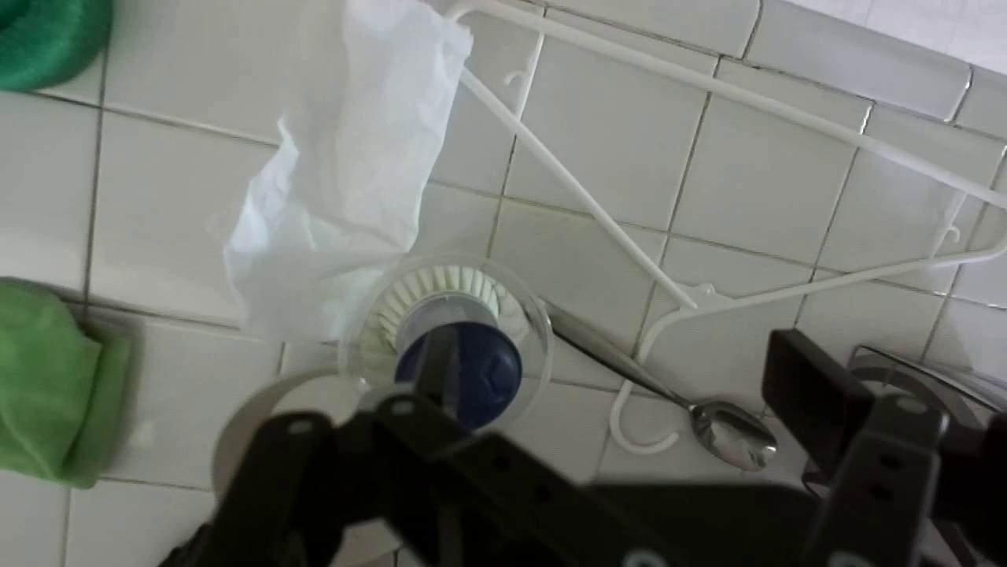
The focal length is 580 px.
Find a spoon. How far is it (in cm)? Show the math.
Location: (735, 438)
Edges: (549, 317), (771, 458)
Apparent span = √((771 - 549)² + (458 - 317)²) = 263 px
True span ≈ 18.2 cm
Depth = focal length × true span / apparent span = 580 × 18.2 / 263 = 40.1 cm
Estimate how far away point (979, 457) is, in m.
0.110
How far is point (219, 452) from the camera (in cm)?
30.2
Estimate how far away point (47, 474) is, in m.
0.324
